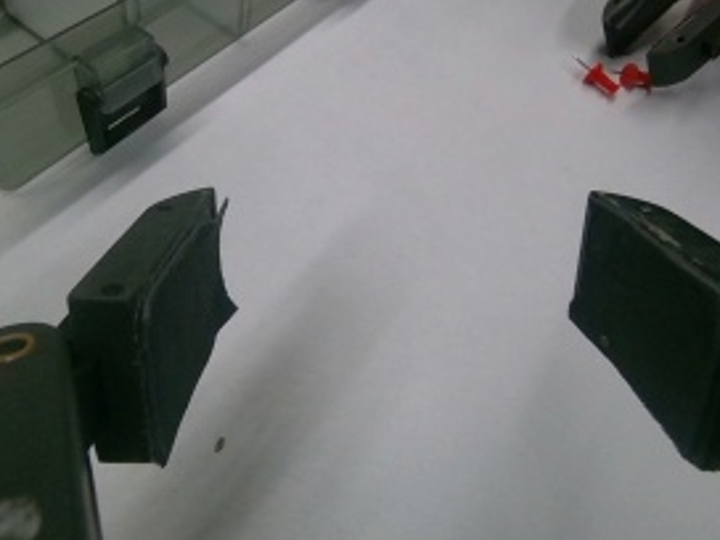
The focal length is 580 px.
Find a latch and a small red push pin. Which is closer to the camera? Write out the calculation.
Latch: at (120, 70), depth ≈ 14.9 cm
Small red push pin: at (596, 78), depth ≈ 22.9 cm
Compare the depths: 14.9 < 22.9
Answer: latch
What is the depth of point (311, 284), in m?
0.159
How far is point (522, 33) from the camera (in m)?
0.245
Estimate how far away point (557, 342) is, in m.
0.165
